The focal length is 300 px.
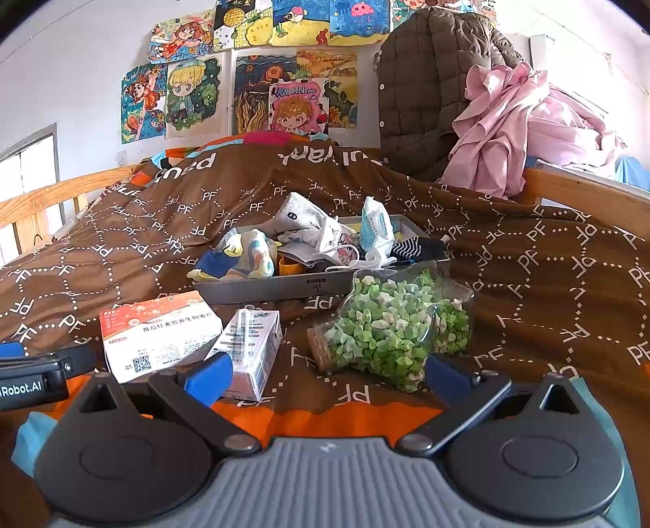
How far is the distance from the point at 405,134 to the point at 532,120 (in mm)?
461

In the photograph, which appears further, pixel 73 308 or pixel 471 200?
pixel 471 200

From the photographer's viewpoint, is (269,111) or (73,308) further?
(269,111)

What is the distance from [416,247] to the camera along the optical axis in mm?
423

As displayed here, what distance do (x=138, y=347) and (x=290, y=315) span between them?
0.181 metres

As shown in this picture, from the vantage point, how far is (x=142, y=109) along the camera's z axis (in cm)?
100.7

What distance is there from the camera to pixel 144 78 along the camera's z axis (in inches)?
37.12

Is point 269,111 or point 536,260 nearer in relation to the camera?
point 536,260

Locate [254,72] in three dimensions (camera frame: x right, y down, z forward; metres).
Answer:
(-0.314, -0.884, 1.016)

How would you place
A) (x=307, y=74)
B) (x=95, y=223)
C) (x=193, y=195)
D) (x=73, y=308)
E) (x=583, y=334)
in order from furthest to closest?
(x=307, y=74)
(x=193, y=195)
(x=95, y=223)
(x=73, y=308)
(x=583, y=334)

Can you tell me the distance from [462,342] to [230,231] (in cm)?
46.7

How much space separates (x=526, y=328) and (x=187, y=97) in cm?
140.3

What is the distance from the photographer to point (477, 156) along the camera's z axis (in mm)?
536

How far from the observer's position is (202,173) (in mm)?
723

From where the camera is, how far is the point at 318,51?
1002 mm

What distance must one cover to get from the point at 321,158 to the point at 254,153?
0.639 ft

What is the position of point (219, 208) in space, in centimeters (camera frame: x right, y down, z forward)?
(-25.5, -17.0, 65.5)

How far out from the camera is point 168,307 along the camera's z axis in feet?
0.978

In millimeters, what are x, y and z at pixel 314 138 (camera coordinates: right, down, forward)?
(-45, -440, 854)

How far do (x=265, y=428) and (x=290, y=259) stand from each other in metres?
0.246

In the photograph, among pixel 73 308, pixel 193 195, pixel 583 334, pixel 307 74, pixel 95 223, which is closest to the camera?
pixel 583 334

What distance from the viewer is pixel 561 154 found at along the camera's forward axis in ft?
1.465

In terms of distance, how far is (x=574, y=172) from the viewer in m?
0.382
